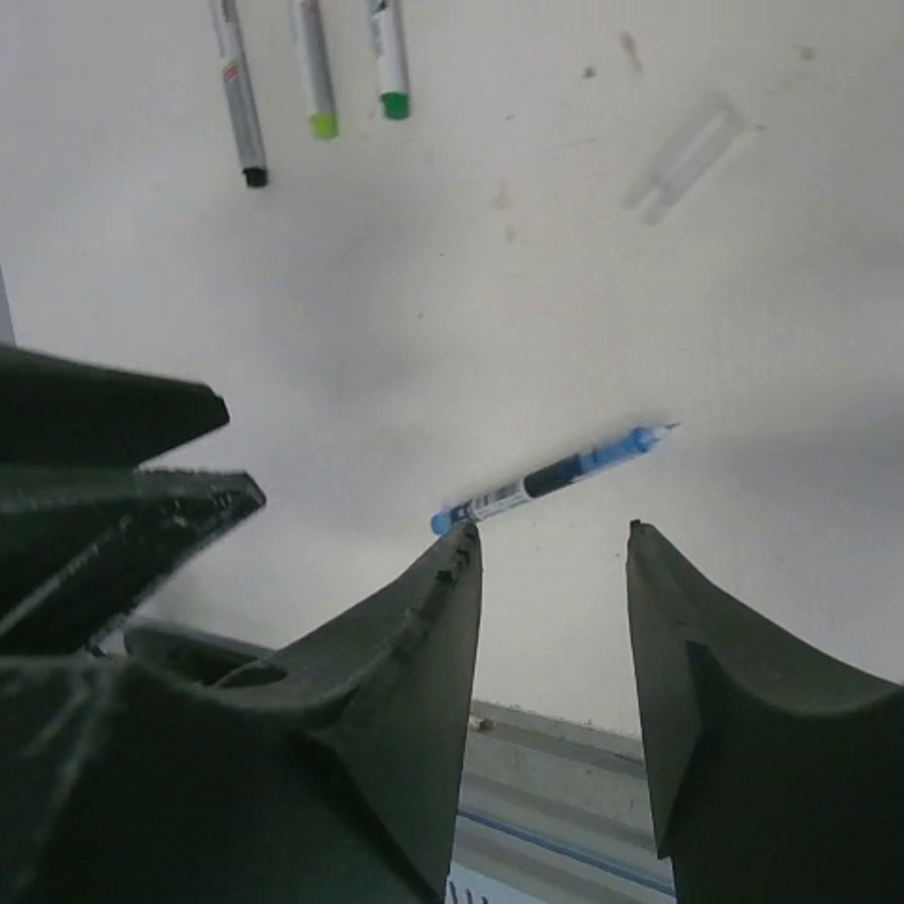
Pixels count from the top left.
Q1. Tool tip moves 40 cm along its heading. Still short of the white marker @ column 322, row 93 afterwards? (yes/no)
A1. No.

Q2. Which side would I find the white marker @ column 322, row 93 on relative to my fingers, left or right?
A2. Left.

